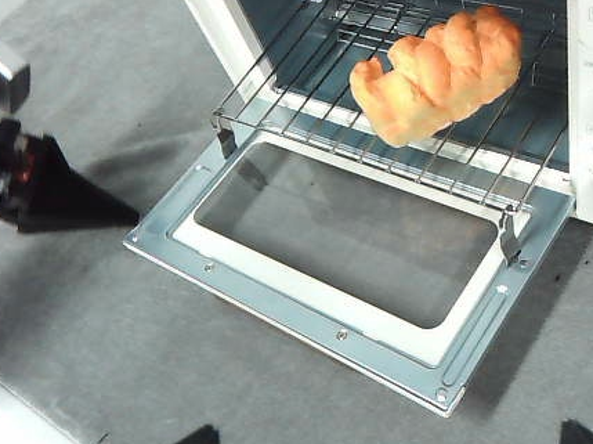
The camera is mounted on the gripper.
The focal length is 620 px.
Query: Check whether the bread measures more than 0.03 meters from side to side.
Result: Yes.
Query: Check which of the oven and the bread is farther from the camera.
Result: The oven is further.
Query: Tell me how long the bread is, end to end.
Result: That's around 0.103 meters.
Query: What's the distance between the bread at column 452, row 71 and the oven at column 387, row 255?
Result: They're about 0.142 meters apart.
